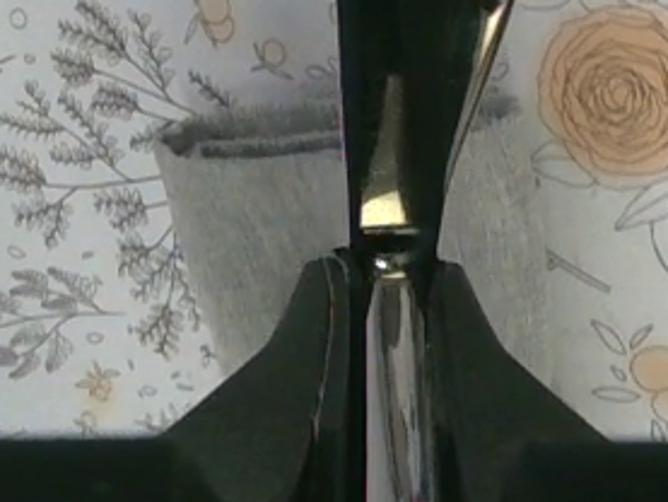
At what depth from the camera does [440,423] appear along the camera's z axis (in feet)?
0.288

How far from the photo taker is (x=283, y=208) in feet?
0.779

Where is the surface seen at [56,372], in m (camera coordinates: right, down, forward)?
(-0.087, 0.037, 0.341)

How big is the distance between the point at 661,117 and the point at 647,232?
0.088 feet

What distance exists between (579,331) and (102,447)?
0.220m

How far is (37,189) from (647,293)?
0.183 m

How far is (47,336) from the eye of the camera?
338mm

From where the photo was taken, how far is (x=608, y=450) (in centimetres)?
3.4

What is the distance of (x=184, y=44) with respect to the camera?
0.274m

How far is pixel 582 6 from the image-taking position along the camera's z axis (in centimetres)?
21.8

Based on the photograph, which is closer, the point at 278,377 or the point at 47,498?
the point at 47,498

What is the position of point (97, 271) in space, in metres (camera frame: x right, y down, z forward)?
(-0.070, 0.005, 0.318)

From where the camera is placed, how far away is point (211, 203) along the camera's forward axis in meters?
0.243

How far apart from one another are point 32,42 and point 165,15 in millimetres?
49

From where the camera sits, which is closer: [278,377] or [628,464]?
[628,464]

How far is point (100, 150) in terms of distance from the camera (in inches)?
11.84

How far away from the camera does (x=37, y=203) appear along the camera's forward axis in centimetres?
32.0

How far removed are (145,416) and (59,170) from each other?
79mm

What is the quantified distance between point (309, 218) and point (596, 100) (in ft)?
0.229

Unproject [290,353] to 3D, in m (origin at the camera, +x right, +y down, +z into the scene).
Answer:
(-0.004, 0.010, 0.107)
